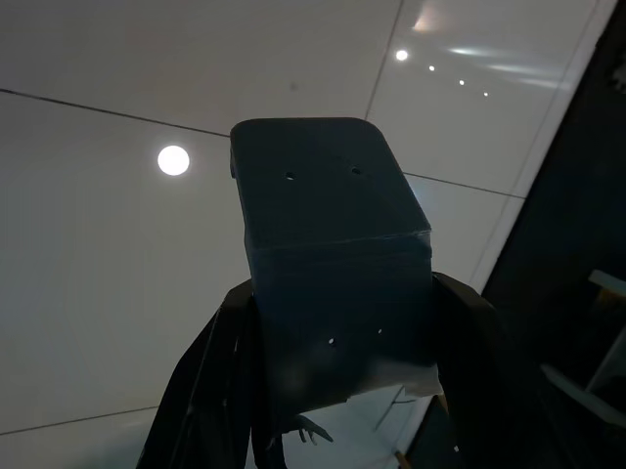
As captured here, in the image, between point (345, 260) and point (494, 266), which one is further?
point (494, 266)

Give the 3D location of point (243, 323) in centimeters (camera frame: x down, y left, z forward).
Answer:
(1.9, 1.4, 8.0)

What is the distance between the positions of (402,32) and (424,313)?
72.2cm

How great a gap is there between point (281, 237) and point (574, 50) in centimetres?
114.0

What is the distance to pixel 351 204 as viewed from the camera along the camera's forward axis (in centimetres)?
9.3

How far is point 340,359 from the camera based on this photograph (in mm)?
92

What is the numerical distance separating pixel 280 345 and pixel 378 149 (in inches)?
2.35

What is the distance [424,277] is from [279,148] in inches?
1.98

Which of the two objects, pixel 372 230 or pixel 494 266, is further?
pixel 494 266

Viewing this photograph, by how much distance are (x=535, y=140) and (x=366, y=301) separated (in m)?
1.05

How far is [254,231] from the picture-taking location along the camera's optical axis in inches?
3.27

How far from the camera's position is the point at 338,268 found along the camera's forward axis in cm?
8.7

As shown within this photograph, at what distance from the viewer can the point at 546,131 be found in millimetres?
977

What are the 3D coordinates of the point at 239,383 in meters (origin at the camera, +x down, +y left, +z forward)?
(0.029, 0.014, 0.075)

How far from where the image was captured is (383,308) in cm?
9.1

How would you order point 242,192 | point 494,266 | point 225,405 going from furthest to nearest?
1. point 494,266
2. point 242,192
3. point 225,405

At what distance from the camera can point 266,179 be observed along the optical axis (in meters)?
0.10

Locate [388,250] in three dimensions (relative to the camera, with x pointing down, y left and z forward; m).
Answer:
(0.005, -0.017, 0.089)

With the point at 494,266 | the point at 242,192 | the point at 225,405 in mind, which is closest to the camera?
the point at 225,405

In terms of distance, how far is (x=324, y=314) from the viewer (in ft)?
0.29

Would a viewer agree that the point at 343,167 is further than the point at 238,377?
Yes

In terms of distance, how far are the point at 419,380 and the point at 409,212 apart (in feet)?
0.14

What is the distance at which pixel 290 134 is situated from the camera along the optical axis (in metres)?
0.11
